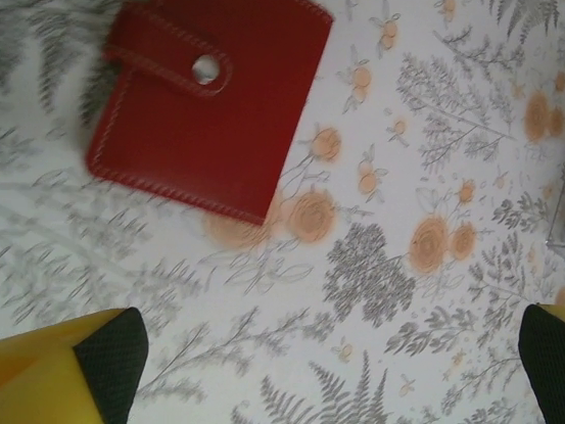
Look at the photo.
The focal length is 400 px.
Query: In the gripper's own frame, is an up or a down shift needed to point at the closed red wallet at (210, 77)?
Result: up
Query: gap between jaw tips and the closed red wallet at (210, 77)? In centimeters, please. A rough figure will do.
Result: 10 cm
